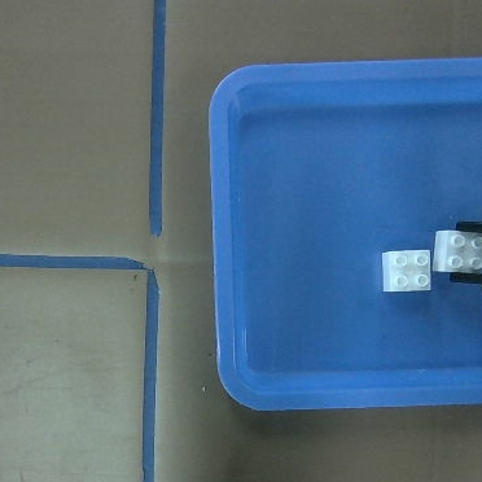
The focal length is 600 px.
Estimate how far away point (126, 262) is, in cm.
49.5
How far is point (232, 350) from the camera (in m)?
0.464
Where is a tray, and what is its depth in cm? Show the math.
Pixel: (342, 161)
Opposite edges: (405, 62), (416, 405)
Size in pixels = √((416 − 405)² + (405 − 62)²) = 343 px
Physical size ≈ 26.2 cm
Distance = focal length × physical size ÷ size in pixels = 600 × 26.2 ÷ 343 = 45.8 cm
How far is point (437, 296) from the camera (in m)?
0.491
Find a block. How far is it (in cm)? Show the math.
Pixel: (406, 268)
Opposite edges: (382, 270), (429, 270)
Size in pixels = 429 − 382 = 47 px
Physical size ≈ 3.6 cm
Distance = focal length × physical size ÷ size in pixels = 600 × 3.6 ÷ 47 = 46.0 cm
